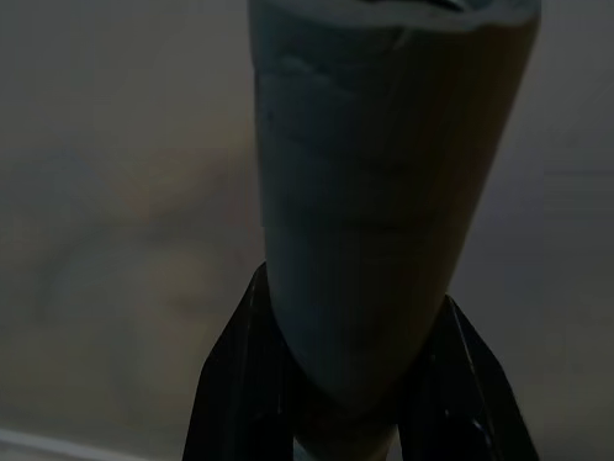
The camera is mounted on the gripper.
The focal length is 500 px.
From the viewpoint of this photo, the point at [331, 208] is 2.2 in away.
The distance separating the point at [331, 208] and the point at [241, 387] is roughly 1.0 in.
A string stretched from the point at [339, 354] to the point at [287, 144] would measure 1.2 in.
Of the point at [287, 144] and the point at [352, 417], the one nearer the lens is the point at [287, 144].
